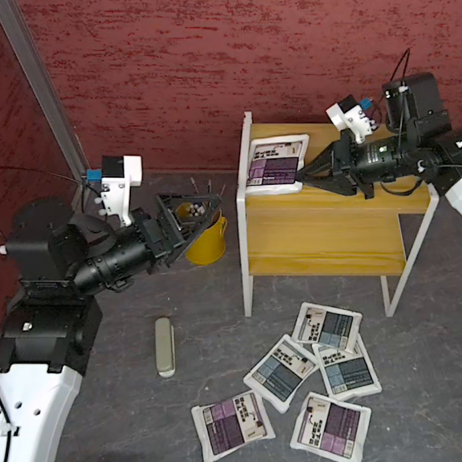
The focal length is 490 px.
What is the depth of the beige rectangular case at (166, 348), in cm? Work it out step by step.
Edges: (166, 317), (166, 378)
Real size ≈ 11.2 cm
Size in pixels = 378 − 317 = 61 px
Distance from the camera = focal length × real size / size in pixels = 490 × 11.2 / 61 = 90.0 cm
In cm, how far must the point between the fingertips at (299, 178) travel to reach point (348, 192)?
8.2
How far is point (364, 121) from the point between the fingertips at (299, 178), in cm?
12.7
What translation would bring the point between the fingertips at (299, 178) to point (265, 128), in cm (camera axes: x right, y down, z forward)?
-5.7, -9.7, 11.9
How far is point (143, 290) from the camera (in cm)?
101.7
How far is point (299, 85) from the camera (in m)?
1.066
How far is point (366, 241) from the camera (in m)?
0.901
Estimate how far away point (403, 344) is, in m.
0.945
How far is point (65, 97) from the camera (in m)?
1.099
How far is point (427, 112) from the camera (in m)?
0.599
